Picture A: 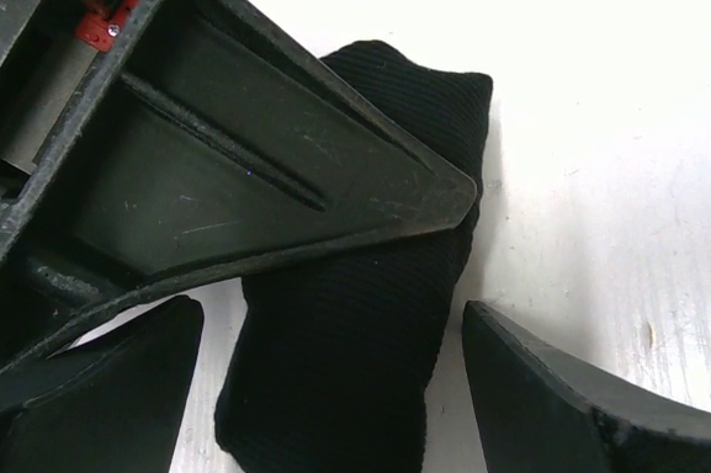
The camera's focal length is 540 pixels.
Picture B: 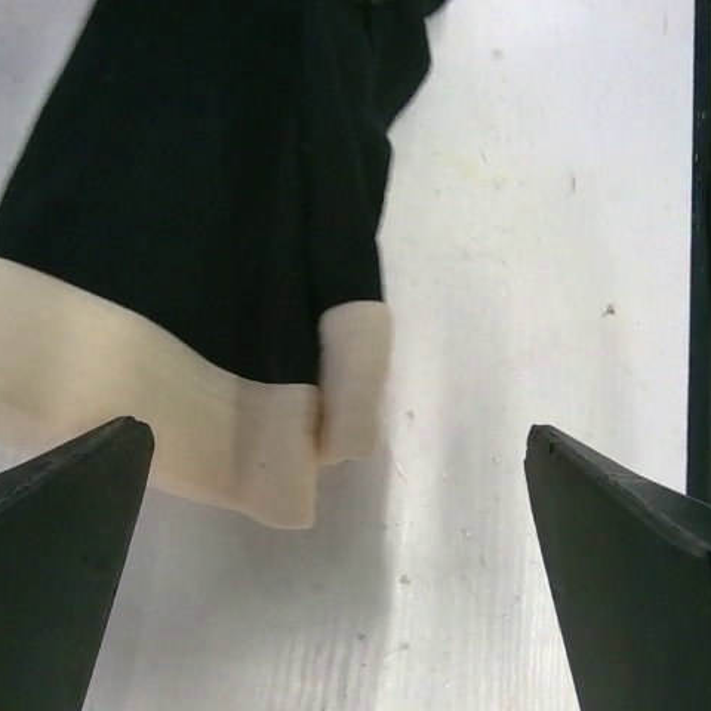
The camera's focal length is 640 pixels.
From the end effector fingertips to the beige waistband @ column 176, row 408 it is 4.8 cm.
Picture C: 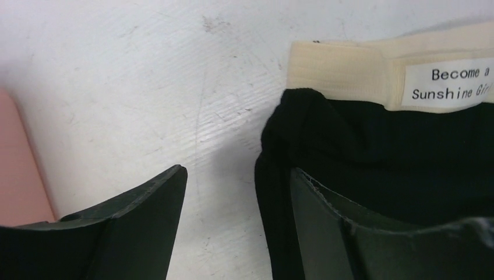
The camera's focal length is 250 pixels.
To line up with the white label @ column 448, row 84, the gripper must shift right.
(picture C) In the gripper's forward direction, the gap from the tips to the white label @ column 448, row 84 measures 4.7 cm.
